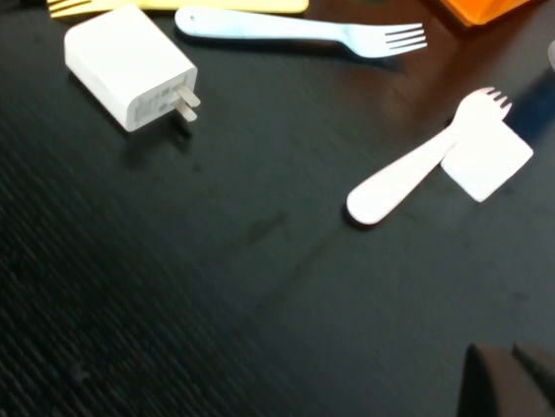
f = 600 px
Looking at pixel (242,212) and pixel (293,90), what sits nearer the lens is pixel (242,212).
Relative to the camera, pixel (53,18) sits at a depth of 34 cm.
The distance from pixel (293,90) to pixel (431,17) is 14 cm.
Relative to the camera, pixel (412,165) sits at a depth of 35 cm.
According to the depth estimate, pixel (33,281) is 26 cm from the camera.
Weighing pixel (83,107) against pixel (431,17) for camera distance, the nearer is pixel (83,107).
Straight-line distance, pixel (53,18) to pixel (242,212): 15 cm.
